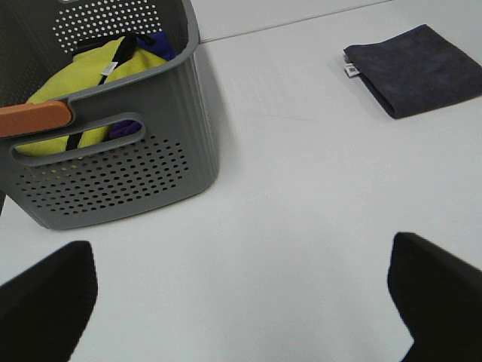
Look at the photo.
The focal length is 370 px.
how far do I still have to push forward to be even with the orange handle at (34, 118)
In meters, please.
Around 0.185 m
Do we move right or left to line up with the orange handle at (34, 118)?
Left
